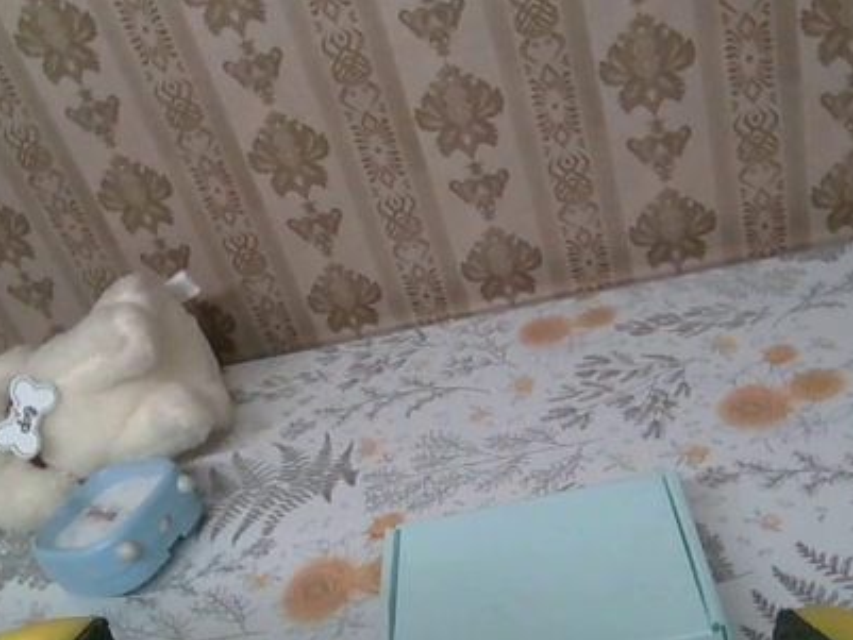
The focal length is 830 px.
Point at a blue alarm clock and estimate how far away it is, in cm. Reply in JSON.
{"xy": [120, 526], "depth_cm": 50.1}
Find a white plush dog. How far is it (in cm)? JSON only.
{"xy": [124, 388], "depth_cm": 58.5}
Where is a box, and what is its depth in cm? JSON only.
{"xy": [554, 613], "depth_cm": 37.0}
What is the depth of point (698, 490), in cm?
46.3
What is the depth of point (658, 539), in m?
0.39
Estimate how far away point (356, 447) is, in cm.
58.5
